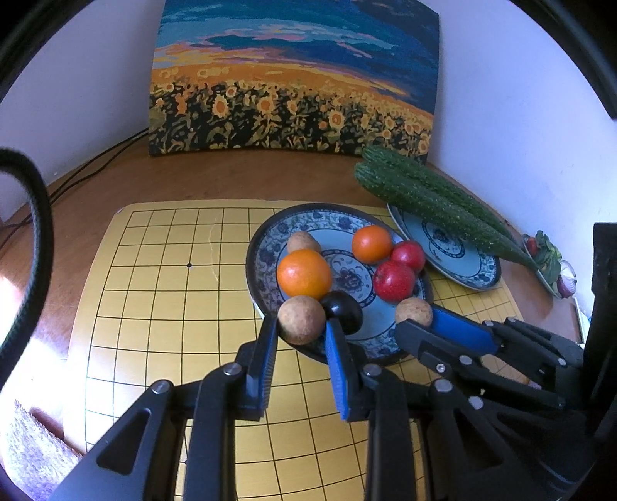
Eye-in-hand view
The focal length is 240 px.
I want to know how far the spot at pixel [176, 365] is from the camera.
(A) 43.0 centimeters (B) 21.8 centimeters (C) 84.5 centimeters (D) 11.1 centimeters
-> D
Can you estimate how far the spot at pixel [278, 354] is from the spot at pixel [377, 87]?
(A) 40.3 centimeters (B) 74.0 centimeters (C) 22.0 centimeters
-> A
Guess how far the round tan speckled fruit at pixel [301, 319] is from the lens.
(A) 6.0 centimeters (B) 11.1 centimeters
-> B
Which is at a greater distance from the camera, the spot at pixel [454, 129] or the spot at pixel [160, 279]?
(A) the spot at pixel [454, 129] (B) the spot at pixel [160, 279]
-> A
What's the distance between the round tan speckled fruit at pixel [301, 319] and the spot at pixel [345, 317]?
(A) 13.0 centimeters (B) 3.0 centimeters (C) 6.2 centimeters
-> B
